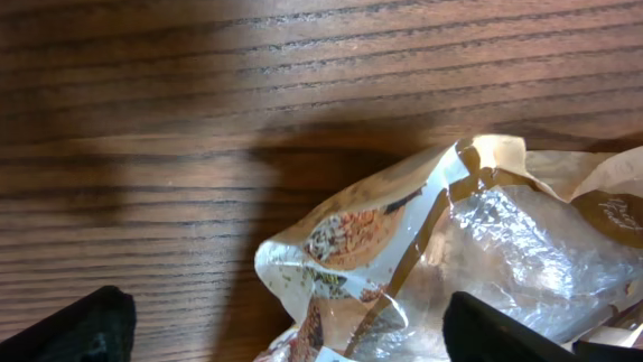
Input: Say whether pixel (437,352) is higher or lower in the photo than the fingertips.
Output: Lower.
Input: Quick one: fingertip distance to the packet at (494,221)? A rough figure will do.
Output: 0.07 metres.
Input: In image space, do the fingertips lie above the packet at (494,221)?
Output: No.
